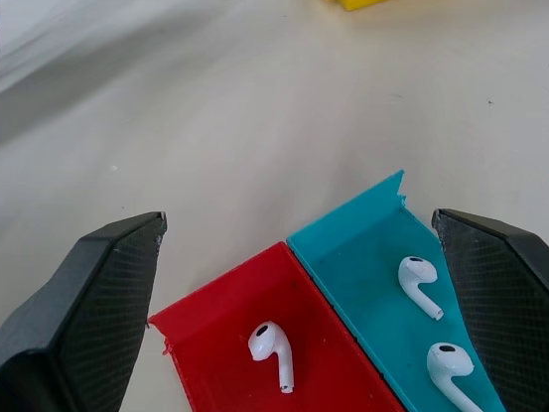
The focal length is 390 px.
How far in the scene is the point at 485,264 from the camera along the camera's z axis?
7.8 centimetres

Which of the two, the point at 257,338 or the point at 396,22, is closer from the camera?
the point at 257,338

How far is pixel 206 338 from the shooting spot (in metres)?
0.197

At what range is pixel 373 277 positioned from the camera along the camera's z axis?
203 millimetres

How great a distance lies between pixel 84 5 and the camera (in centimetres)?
51.2

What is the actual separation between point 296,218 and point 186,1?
35.9 centimetres

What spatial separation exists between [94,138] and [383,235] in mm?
255

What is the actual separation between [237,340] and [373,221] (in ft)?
0.315

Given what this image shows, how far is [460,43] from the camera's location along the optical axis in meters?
0.326

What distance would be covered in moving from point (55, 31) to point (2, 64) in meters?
0.074

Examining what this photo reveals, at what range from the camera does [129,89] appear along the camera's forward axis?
0.370 metres

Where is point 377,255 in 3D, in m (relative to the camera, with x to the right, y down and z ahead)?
(0.055, 0.026, 0.210)

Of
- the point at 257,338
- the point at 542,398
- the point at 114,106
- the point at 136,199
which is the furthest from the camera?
the point at 114,106

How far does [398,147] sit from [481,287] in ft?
0.654

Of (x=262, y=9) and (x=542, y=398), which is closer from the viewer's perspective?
(x=542, y=398)

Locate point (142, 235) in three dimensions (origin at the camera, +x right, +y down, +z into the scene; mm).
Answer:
(-29, 7, 87)

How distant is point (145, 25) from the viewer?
0.444 metres

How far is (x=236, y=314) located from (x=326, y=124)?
160 mm

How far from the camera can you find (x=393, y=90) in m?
0.304

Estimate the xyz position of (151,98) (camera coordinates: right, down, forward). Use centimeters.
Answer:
(-11.1, -9.7, 35.4)

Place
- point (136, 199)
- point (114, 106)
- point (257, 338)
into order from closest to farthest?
point (257, 338) < point (136, 199) < point (114, 106)

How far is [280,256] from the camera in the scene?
0.623ft

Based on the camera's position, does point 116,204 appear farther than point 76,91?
No
